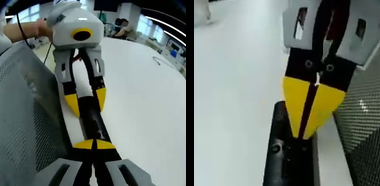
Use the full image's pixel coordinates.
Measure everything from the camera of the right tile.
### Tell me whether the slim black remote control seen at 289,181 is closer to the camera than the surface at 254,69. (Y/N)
Y

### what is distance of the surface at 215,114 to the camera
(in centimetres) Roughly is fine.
approx. 21 centimetres

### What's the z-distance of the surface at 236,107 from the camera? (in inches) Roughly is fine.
approx. 9 inches

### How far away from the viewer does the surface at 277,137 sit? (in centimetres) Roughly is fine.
approx. 16 centimetres

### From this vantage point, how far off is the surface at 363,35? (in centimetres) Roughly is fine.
approx. 13 centimetres

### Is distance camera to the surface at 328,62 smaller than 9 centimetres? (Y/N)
N

